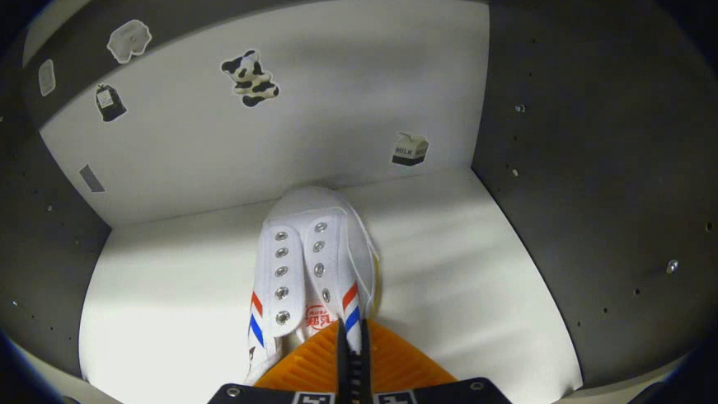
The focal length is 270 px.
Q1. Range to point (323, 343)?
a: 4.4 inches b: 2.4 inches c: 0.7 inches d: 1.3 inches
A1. a

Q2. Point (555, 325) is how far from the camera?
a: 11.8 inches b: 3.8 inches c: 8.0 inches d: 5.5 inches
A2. d

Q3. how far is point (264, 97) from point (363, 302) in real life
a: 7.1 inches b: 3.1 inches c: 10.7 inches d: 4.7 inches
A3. a

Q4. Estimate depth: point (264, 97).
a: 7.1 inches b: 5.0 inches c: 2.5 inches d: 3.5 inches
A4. a

